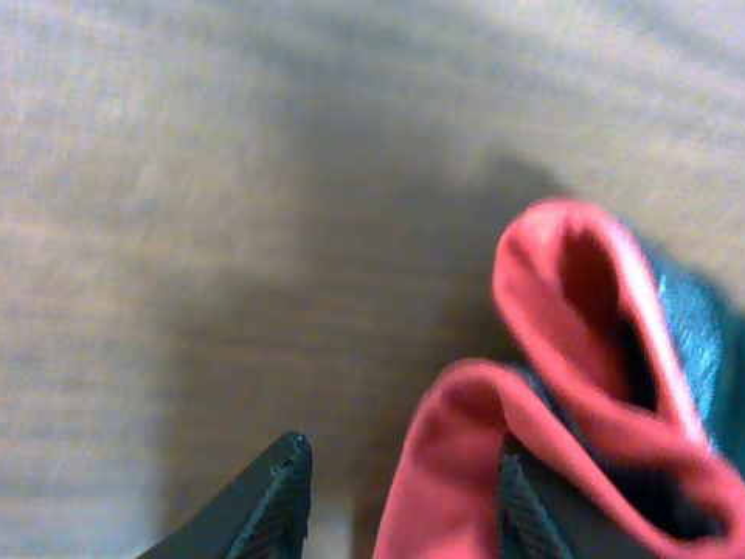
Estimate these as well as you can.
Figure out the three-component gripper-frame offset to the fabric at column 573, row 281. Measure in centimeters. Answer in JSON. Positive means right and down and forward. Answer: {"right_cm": 4.3, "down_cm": -1.9, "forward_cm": 3.8}
